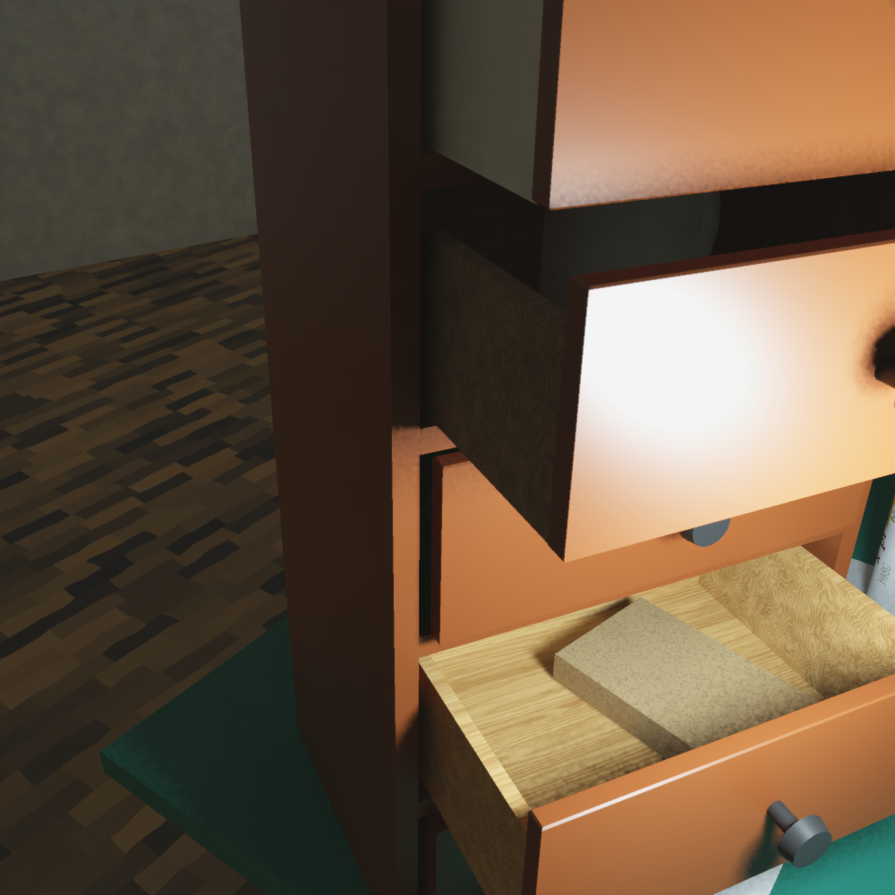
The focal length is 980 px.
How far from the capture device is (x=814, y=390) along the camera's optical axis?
375mm

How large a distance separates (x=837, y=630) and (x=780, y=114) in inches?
15.35

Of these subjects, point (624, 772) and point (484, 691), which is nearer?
point (624, 772)

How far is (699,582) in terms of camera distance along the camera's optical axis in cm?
75.4

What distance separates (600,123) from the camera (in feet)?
1.032

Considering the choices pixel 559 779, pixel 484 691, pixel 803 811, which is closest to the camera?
pixel 803 811

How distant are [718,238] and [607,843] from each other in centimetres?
36.2

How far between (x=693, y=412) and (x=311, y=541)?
33.7 centimetres

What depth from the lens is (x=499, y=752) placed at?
1.982ft

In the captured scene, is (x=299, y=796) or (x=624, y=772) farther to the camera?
(x=299, y=796)

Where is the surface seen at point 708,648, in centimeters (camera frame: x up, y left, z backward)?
(-13.4, -17.4, -65.5)

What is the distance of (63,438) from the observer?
8.931ft

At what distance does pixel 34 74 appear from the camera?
11.733ft

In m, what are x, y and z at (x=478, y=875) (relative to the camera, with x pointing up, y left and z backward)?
(-0.229, -0.016, -0.526)

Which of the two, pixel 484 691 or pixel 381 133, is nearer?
pixel 381 133

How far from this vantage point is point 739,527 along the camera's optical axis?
1.848ft

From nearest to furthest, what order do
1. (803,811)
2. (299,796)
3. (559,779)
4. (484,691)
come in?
(803,811)
(559,779)
(484,691)
(299,796)

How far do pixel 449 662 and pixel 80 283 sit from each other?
3512mm

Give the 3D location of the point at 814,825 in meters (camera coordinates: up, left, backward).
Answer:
(-0.185, -0.179, -0.481)

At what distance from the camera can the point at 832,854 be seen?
2.339 ft

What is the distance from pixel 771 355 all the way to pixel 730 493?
0.058 m

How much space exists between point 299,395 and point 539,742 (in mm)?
260

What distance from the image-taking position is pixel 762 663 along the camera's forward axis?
2.225 feet
